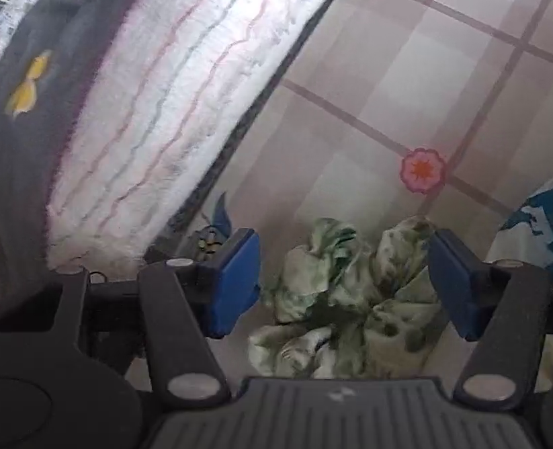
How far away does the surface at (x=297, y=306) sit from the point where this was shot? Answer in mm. The distance between the lens and the surface at (x=297, y=306) is 218 mm.
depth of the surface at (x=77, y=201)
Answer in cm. The camera is separated from the surface at (x=77, y=201) by 24.8 cm.
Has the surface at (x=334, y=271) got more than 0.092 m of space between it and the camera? Yes
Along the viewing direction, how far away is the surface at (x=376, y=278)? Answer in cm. From the lens, the surface at (x=376, y=278) is about 21.0 cm away.
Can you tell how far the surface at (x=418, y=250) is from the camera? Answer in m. From the lens, the surface at (x=418, y=250) is about 0.208 m away.
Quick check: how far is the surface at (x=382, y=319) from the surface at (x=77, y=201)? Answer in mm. Between the surface at (x=382, y=319) and the surface at (x=77, y=201), the distance is 161 mm.
